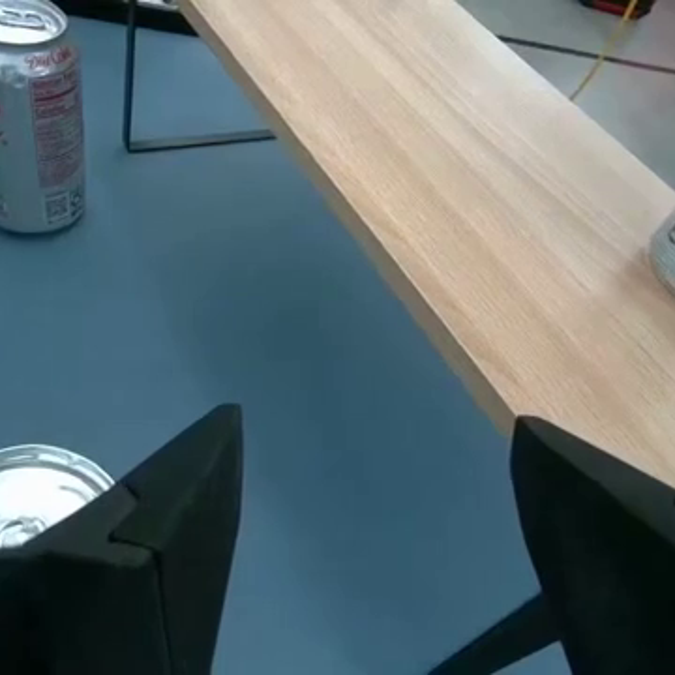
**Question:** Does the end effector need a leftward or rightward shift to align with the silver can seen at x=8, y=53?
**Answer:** Left, as far as I can tell.

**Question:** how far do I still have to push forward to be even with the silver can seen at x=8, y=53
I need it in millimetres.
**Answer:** 230mm.

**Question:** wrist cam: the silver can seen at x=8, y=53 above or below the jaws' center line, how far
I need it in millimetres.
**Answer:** 84mm up relative to the gripper axis.

